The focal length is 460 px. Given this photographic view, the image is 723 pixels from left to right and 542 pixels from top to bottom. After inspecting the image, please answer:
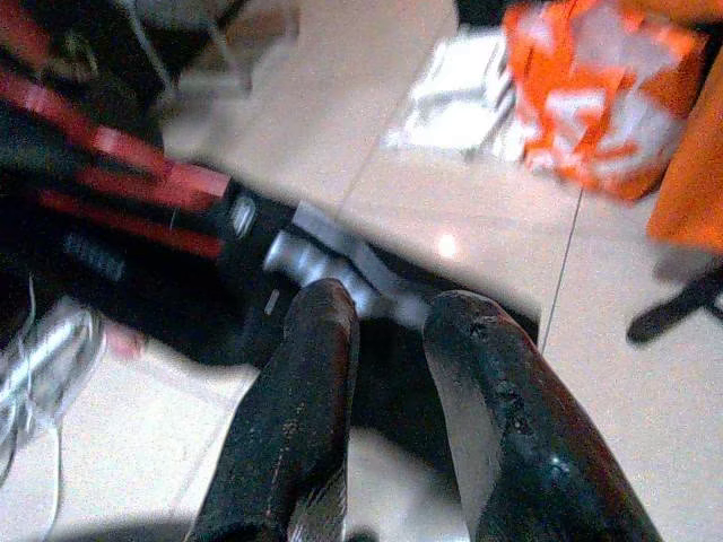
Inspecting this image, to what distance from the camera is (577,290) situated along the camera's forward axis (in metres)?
0.81

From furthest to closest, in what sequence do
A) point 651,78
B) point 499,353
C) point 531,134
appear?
point 531,134
point 651,78
point 499,353

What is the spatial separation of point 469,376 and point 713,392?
30.36 inches

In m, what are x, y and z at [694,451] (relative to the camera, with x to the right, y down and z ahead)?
(0.455, 0.248, 0.618)

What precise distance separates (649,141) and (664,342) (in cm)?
32.8

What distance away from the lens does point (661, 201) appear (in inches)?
23.72

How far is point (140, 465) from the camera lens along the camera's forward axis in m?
0.94

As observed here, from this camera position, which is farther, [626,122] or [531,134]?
[531,134]

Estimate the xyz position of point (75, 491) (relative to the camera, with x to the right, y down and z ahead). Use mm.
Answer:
(-603, 474, 969)

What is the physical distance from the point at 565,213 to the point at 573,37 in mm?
323

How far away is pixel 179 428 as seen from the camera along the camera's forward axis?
963mm

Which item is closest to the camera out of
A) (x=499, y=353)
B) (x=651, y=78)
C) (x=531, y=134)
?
(x=499, y=353)

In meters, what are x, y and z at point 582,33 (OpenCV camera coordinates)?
(0.400, -0.422, 0.813)

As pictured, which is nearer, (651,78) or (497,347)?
(497,347)

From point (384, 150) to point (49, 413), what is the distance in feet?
3.59

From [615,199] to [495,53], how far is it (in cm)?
54.1

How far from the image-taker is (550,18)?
848 mm

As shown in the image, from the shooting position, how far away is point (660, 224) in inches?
25.00

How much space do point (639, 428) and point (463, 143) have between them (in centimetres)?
68.5

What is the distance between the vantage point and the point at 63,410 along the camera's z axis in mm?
1133

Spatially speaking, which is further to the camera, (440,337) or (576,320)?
(576,320)

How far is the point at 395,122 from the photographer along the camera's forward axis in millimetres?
1260

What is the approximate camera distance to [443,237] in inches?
38.58
